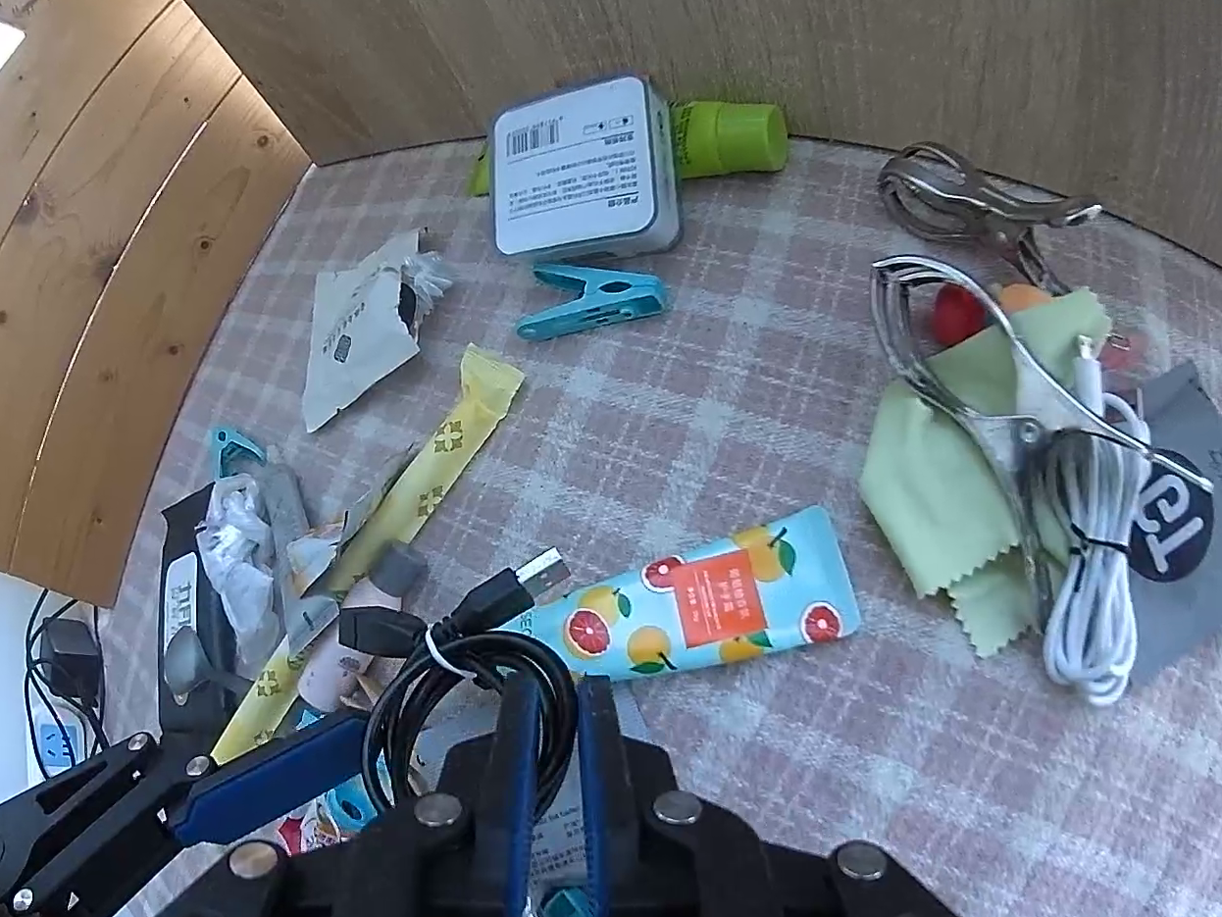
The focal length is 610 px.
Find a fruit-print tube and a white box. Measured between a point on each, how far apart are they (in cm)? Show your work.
Fruit-print tube: pixel (713, 607), depth ≈ 15.7 cm
White box: pixel (581, 176), depth ≈ 18.4 cm
Offset in the image plane ≈ 14.8 cm
Depth offset = 18.4 − 15.7 = 2.7 cm
Distance = √(offset in the image plane² + depth offset²) = √(14.8² + 2.7²) = 15.0 cm
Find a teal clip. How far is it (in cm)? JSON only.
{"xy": [595, 303], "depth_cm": 19.4}
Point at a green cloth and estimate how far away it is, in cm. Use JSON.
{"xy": [939, 489], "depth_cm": 13.3}
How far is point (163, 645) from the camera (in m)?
0.279
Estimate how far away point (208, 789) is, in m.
0.115
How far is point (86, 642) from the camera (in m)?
0.349
